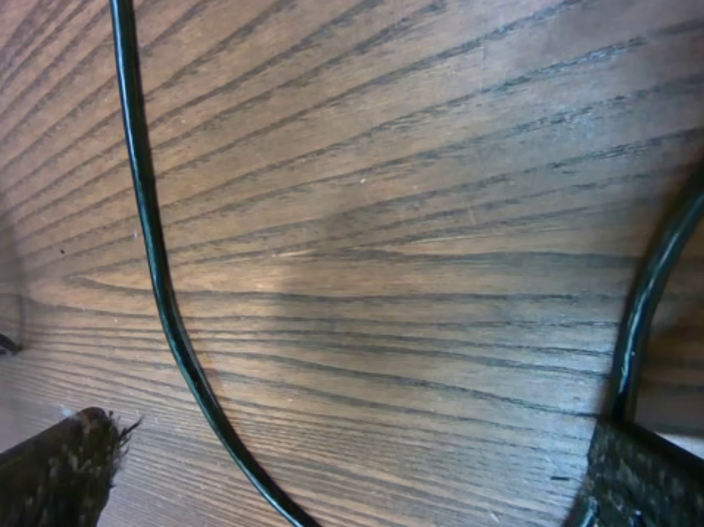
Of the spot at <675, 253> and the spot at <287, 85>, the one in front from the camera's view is the spot at <675, 253>.
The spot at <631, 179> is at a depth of 0.082 m.
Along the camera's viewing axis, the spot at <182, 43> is 0.123 m out.
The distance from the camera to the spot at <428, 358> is 0.119 m.
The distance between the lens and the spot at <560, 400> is 0.104 m.
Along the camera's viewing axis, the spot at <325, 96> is 0.107 m out.
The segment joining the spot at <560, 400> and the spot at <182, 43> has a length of 0.126 m.
